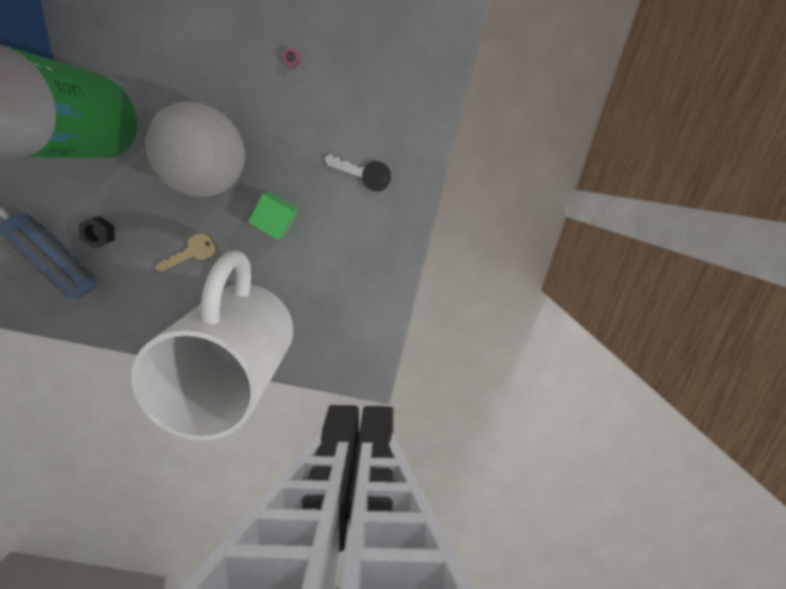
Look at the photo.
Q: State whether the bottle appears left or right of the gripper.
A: Left
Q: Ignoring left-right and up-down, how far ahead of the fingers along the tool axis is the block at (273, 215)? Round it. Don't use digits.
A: Nineteen centimetres
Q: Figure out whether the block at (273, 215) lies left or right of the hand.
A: Left
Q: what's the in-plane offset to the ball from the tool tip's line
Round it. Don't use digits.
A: Eleven centimetres left, then eight centimetres up
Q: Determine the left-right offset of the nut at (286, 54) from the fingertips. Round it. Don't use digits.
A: Six centimetres left
